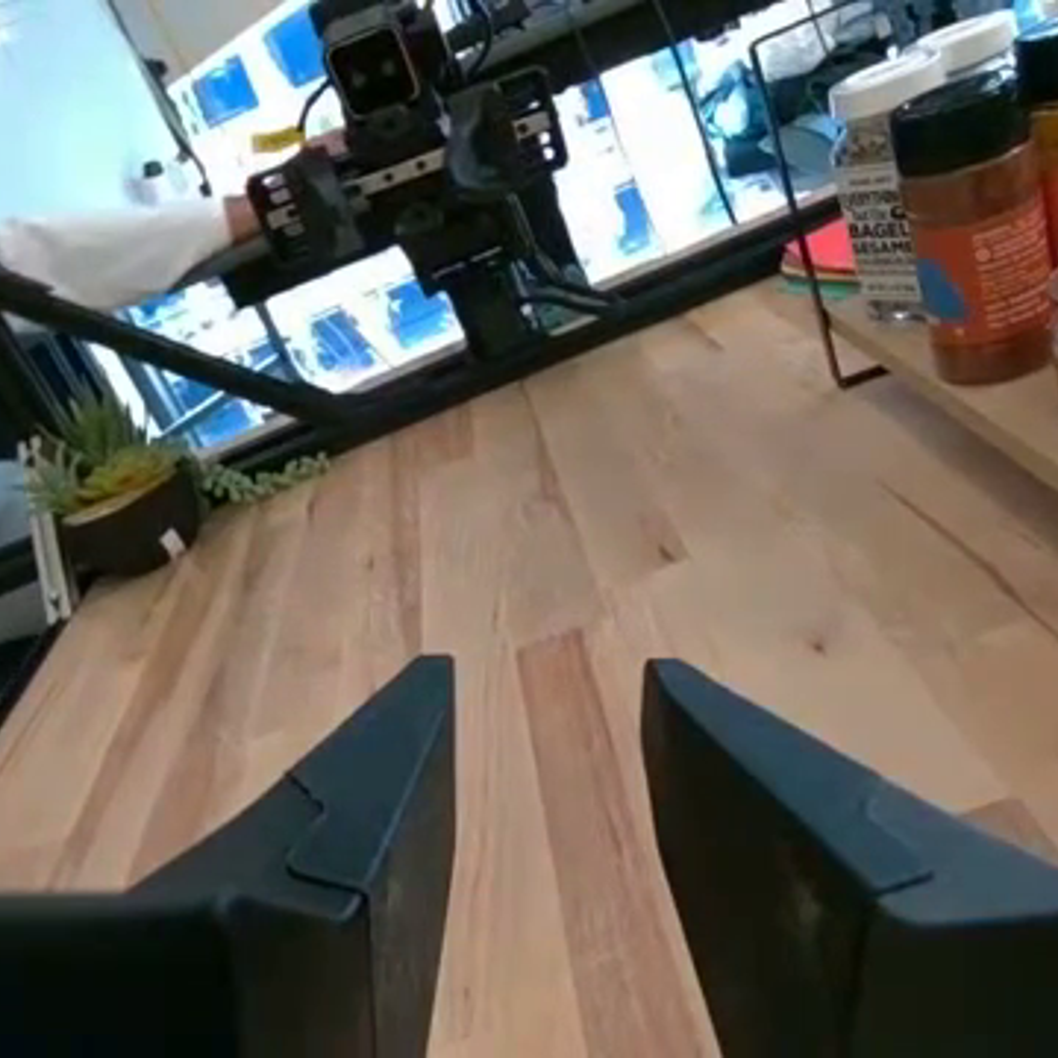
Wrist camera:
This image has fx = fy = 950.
Query: How long is the spice jar at x=959, y=127 physically?
Result: 109mm.
